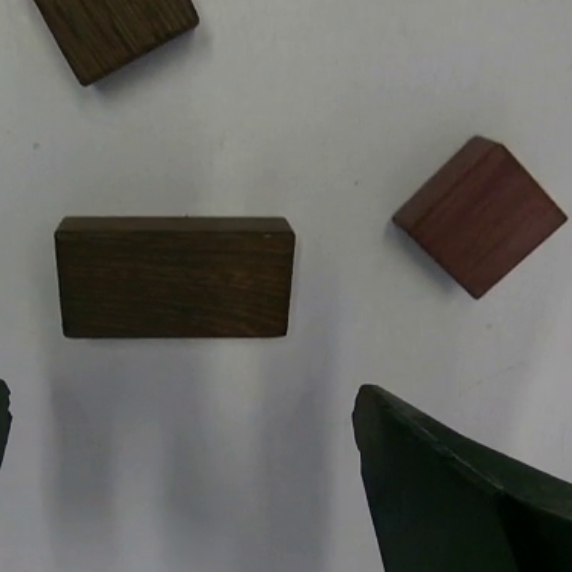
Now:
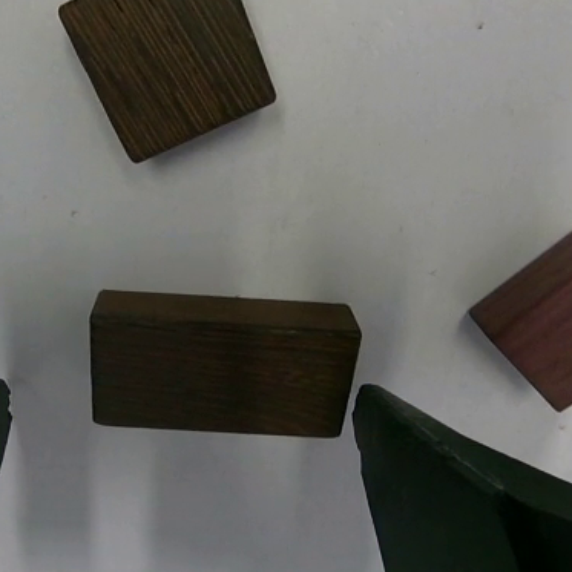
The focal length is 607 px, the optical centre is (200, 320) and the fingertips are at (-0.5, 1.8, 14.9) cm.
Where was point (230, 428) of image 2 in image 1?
[187, 333]
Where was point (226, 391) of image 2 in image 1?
[180, 297]
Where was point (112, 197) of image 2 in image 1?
[68, 128]
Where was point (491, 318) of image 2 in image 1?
[408, 215]
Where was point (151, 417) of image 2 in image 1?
[115, 327]
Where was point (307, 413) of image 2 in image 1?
[253, 313]
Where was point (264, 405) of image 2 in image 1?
[214, 308]
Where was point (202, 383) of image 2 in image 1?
[158, 290]
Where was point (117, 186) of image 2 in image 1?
[71, 117]
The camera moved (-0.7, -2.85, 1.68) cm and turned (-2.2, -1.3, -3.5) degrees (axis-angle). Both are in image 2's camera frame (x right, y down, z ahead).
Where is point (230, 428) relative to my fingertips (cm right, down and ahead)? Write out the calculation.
In image 1: (187, 333)
Lens distortion: small
Corrected for the turn = (187, 333) rotated by (2.2, 1.3, 3.5) degrees = (201, 309)
Shift in y = 309 - 428 = -119 px
Pixels from centre = 309 - 320 = -11 px
Depth = (focal length * move down - pixels from centre * move ahead) / shift = (607 * (-2.85) - (-11) * 1.68) / (-119) = (-1729.95 - (-18.48)) / (-119) = -1711.47 / (-119) = 14.4 cm
Right of the camera = (x - centre x) * depth / focal length = (230 - 200) * 14.4 / 607 = 0.7 cm
Down from the camera = (y - centre y) * depth / focal length = (428 - 320) * 14.4 / 607 = 2.6 cm
From the fingertips = (right, down, depth) - fingertips = (0.7, 2.6, 14.4) - (-0.5, 1.8, 14.9) = (1.2, 0.8, -0.5) cm
Between the fingers? yes
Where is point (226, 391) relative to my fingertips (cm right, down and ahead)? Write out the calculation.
In image 1: (180, 297)
Lens distortion: small
Corrected for the turn = (180, 297) rotated by (2.2, 1.3, 3.5) degrees = (196, 273)
Shift in y = 273 - 391 = -118 px
Pixels from centre = 273 - 320 = -47 px
Depth = (focal length * move down - pixels from centre * move ahead) / shift = (607 * (-2.85) - (-47) * 1.68) / (-118) = (-1729.95 - (-78.96)) / (-118) = -1650.99 / (-118) = 14.0 cm
Right of the camera = (x - centre x) * depth / focal length = (226 - 200) * 14.0 / 607 = 0.6 cm
Down from the camera = (y - centre y) * depth / focal length = (391 - 320) * 14.0 / 607 = 1.6 cm
From the fingertips = (right, down, depth) - fingertips = (0.6, 1.6, 14.0) - (-0.5, 1.8, 14.9) = (1.1, -0.2, -0.9) cm
Between the fingers? yes
